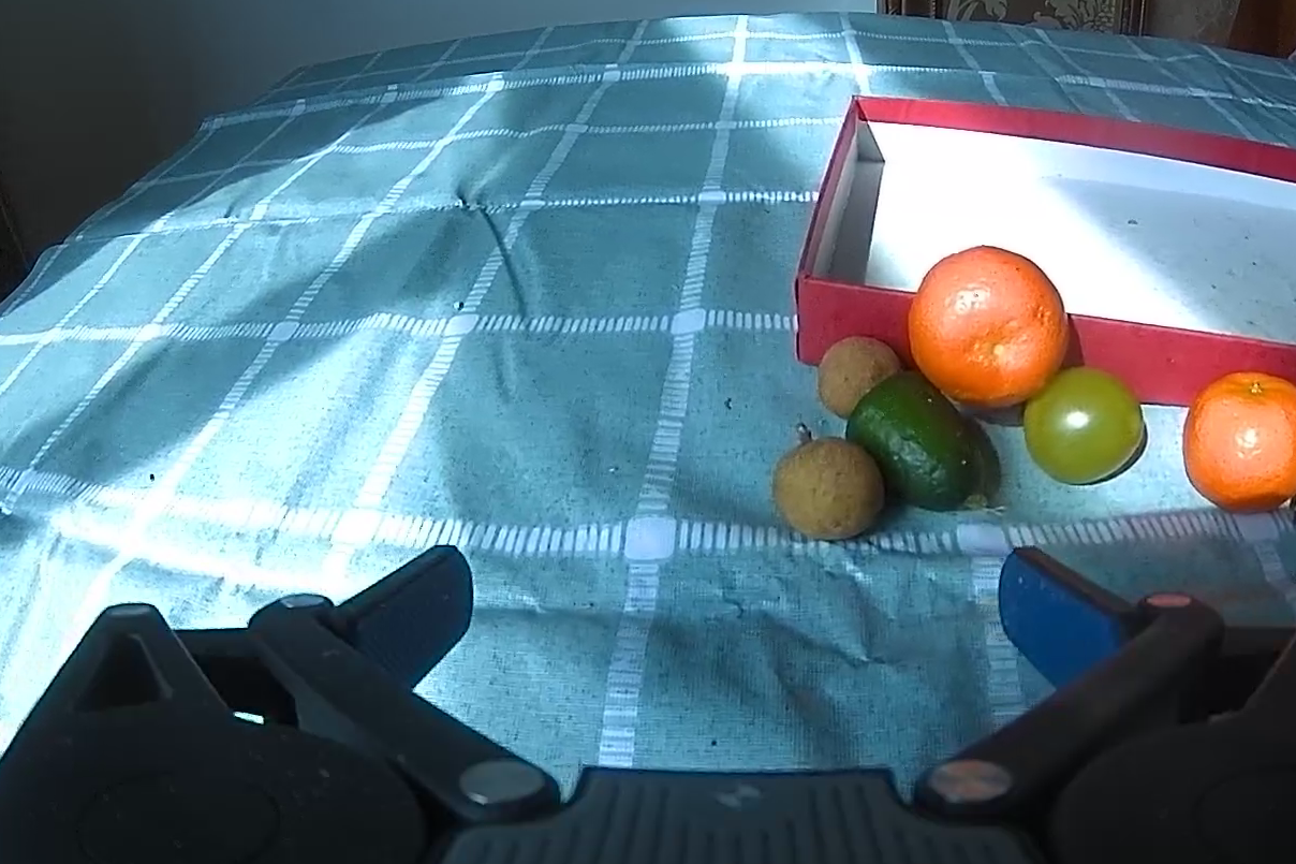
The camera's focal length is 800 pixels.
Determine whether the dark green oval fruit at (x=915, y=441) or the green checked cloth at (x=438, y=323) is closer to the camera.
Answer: The dark green oval fruit.
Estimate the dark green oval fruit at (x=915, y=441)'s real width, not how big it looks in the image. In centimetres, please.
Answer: 2.8 cm.
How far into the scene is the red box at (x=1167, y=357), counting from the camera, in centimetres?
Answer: 22.9 cm.
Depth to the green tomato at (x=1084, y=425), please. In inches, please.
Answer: 8.2 in.
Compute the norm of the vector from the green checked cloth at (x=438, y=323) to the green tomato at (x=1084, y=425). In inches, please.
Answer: 9.4 in.
